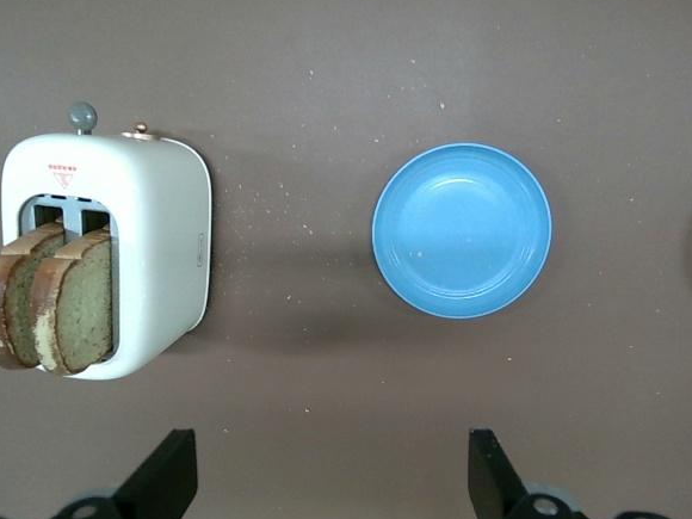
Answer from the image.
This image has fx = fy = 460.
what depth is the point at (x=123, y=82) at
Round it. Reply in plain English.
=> Measured from the camera, the point at (x=123, y=82) is 0.53m away.
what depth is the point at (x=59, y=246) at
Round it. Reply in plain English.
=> Measured from the camera, the point at (x=59, y=246) is 0.40m away.
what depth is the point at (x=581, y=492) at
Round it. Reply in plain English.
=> Measured from the camera, the point at (x=581, y=492) is 0.60m away.
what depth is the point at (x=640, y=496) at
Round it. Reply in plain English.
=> Measured from the camera, the point at (x=640, y=496) is 0.59m away.
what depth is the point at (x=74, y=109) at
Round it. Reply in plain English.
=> Measured from the camera, the point at (x=74, y=109) is 0.40m away.
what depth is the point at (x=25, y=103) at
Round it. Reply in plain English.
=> Measured from the camera, the point at (x=25, y=103) is 0.54m away.
